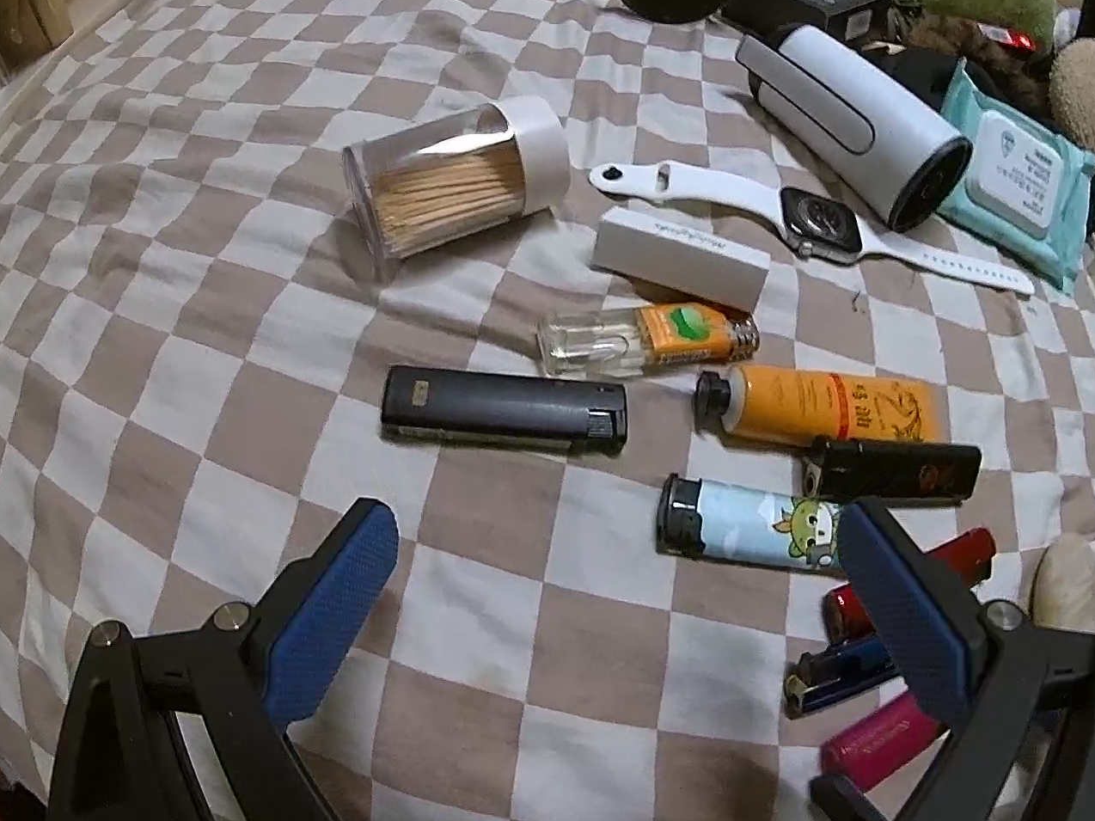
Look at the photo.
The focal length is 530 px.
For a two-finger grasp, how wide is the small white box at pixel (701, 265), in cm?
My estimate is 2.4 cm.
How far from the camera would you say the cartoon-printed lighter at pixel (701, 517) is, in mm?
Approximately 153 mm.
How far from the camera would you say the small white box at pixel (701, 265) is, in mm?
188 mm from the camera.
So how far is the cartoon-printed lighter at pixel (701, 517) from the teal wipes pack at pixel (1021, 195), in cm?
Approximately 27.9 cm.
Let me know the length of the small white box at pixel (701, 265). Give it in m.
That's around 0.064 m.
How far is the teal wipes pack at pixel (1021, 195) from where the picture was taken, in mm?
It's 240 mm away.
